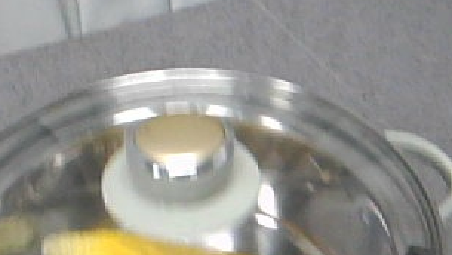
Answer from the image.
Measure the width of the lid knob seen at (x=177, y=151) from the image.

4.2 cm.

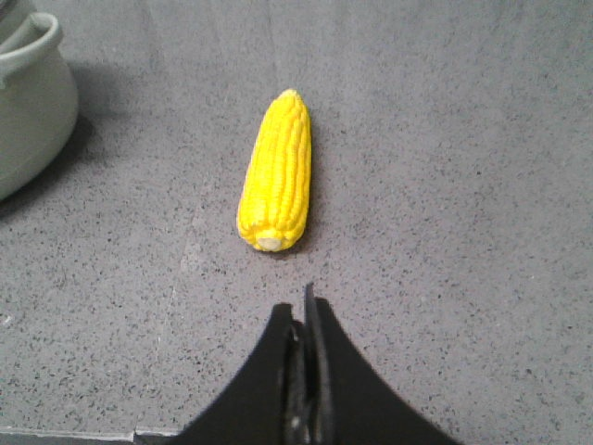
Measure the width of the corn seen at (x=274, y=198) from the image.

4.7 cm.

